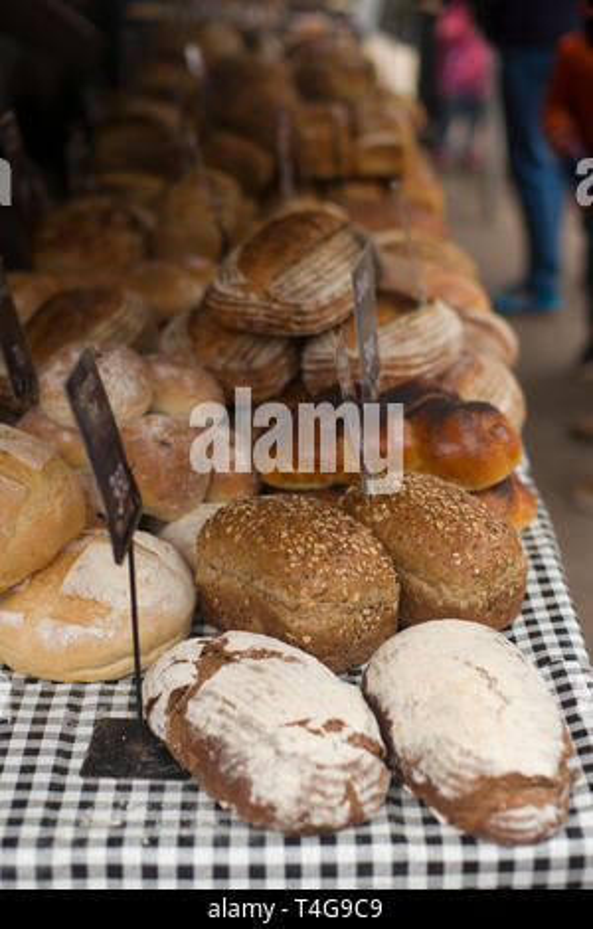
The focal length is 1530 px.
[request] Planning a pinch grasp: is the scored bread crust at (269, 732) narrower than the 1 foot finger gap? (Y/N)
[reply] Y
